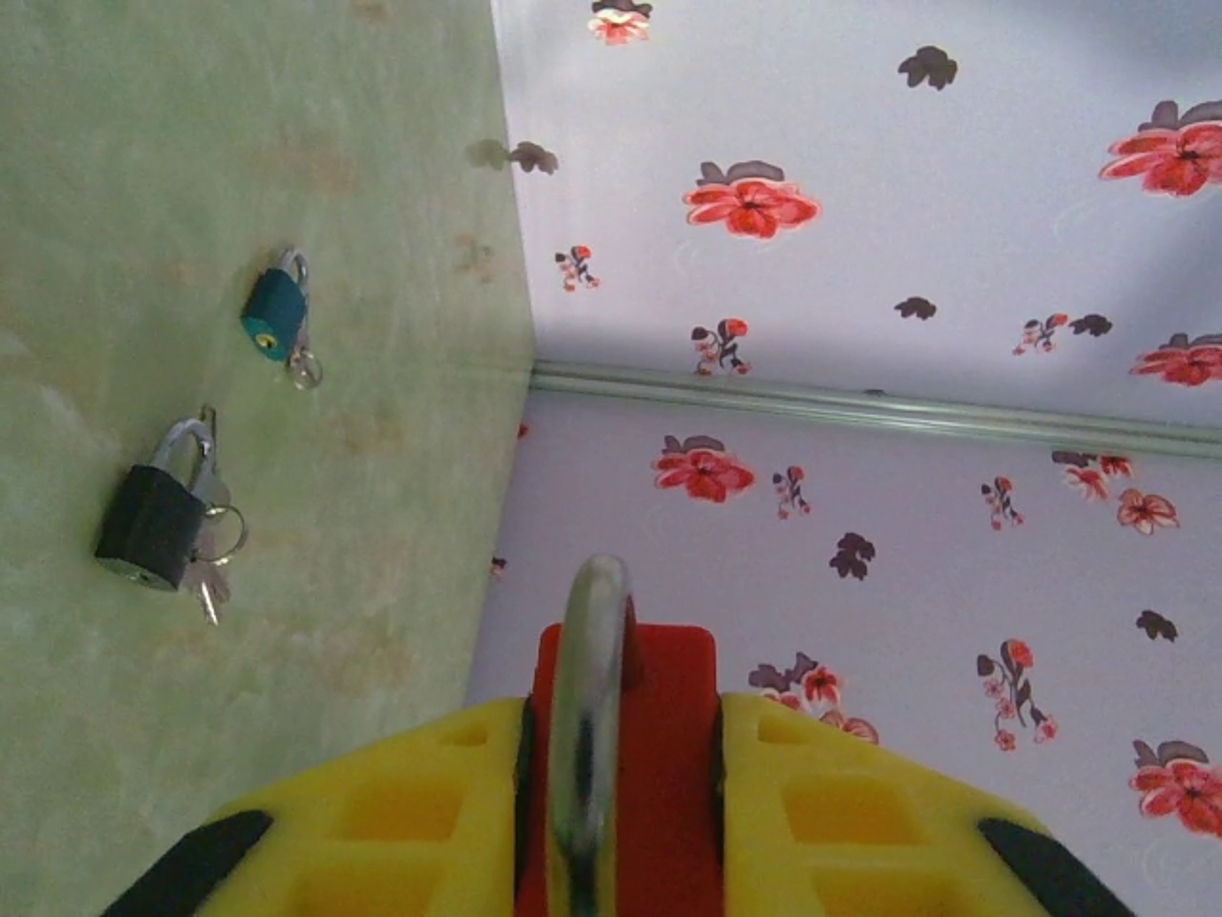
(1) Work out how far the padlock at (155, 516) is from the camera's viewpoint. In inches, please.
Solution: 8.3
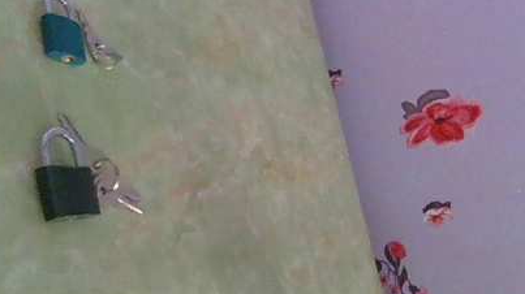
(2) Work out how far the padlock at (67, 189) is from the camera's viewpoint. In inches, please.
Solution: 10.5
